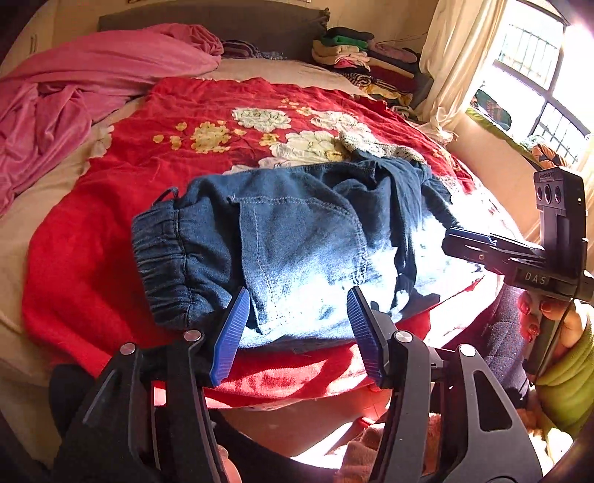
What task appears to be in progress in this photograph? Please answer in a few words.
Folding a garment
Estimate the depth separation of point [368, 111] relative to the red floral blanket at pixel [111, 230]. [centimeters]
41.4
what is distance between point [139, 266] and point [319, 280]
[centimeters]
12.6
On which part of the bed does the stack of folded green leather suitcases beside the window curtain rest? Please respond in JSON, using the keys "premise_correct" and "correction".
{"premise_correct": false, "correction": "The stack near the curtain consists of folded fabric items in various colours, not green leather suitcases."}
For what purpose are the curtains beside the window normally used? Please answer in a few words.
Blocking light and providing privacy
